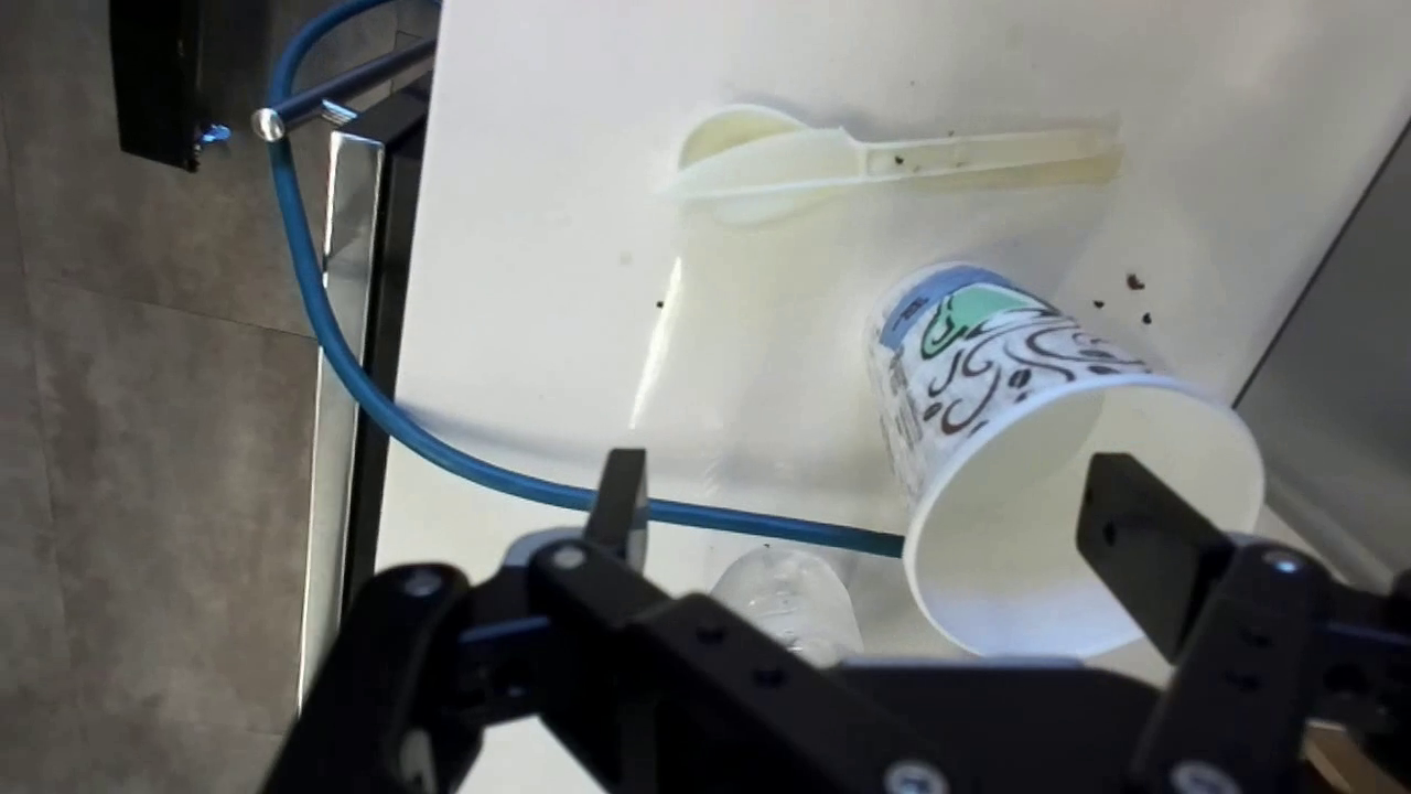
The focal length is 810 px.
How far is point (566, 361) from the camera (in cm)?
29.4
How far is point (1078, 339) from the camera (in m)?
0.210
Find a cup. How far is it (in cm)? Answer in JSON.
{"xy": [1011, 395], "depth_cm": 19.2}
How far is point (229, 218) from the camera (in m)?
1.110
